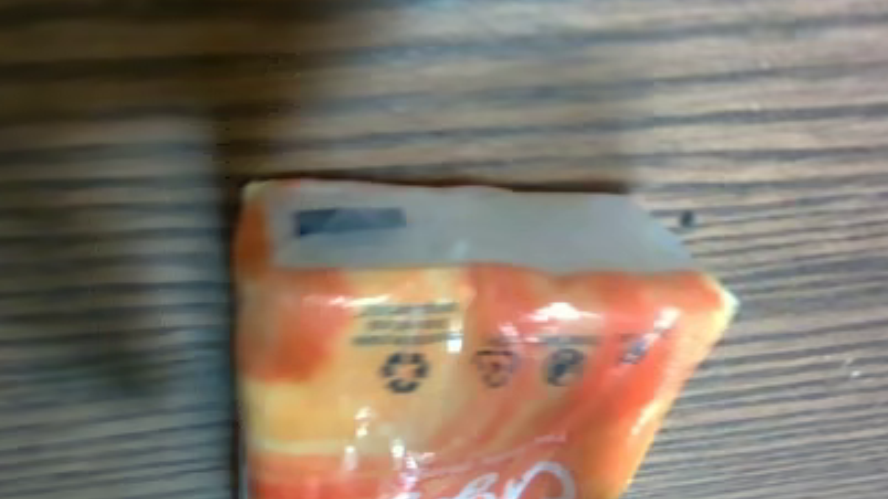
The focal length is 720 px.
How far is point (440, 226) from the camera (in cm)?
8.4
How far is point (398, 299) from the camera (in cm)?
7.4
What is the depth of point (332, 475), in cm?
8.5
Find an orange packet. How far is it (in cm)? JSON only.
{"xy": [482, 325], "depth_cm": 7.7}
